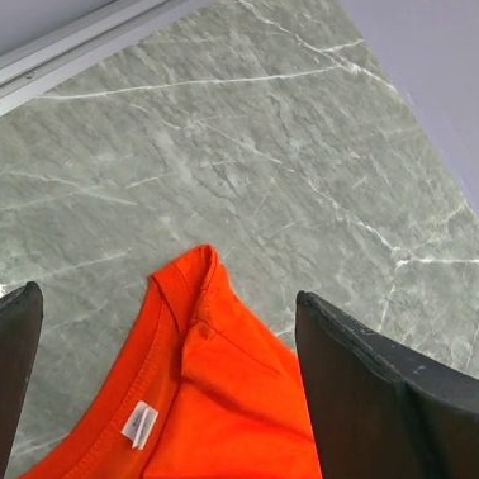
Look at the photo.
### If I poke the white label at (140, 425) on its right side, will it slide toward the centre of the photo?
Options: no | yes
no

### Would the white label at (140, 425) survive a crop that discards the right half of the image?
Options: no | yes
yes

